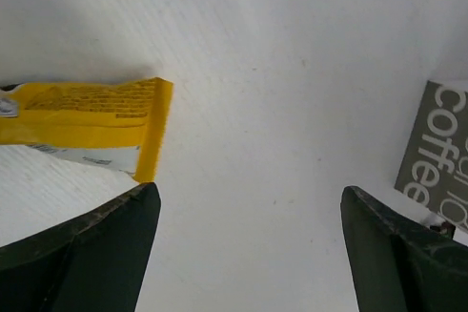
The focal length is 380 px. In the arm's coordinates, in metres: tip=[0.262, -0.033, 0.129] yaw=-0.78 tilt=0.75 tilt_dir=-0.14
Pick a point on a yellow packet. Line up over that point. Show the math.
Yellow packet: at (107, 126)
Spot straight below the gripper: (160, 124)
Error right in the image ≈ -0.030 m
Error up in the image ≈ 0.008 m
Image right, in the arm's axes = (cos(yaw), sin(yaw)) = (cos(-0.78), sin(-0.78)) = (0.711, -0.703)
Image up, in the arm's axes = (-sin(yaw), cos(yaw)) = (0.703, 0.711)
Move = error right × image right + error up × image up = -0.030 × (0.711, -0.703) + 0.008 × (0.703, 0.711) = (-0.016, 0.027) m
Target = tip + move = (0.262, -0.033) + (-0.016, 0.027) = (0.246, -0.006) m
Distance to move = √((-0.016)² + 0.027²) = 0.031 m
Already lined up (within 0.02 m)? 0.031 ≥ 0.02, so no
